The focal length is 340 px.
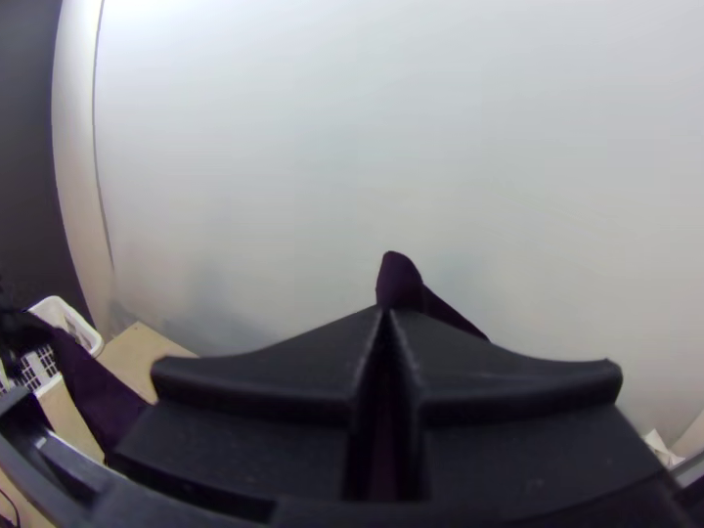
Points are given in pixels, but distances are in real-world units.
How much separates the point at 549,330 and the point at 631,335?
17.9 centimetres

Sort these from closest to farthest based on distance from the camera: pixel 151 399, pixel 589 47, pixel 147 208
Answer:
pixel 589 47 → pixel 151 399 → pixel 147 208

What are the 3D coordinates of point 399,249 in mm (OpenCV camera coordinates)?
(79, -23, 555)

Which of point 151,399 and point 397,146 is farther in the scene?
point 151,399

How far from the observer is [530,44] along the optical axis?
1.141 ft

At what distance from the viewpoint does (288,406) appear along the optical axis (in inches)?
1.59

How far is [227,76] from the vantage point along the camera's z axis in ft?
1.777

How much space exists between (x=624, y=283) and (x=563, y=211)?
18.1cm

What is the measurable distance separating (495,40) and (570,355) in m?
0.560

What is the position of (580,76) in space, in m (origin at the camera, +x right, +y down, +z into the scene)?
(0.320, -0.260, 0.338)

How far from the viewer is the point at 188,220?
72.4 cm

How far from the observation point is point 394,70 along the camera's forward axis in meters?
0.437

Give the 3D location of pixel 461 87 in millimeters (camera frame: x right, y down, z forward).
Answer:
(153, -251, 413)

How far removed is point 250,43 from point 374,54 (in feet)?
0.805

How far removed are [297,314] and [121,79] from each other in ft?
2.616

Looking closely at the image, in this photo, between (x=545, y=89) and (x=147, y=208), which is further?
(x=147, y=208)

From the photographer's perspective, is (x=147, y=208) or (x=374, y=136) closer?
(x=374, y=136)

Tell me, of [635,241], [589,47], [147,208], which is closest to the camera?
[589,47]

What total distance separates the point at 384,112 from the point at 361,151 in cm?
7.2

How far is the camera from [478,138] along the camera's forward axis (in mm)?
436

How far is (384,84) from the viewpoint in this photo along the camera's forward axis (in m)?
0.452

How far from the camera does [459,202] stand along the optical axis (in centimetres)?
48.6

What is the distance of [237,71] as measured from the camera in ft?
1.740
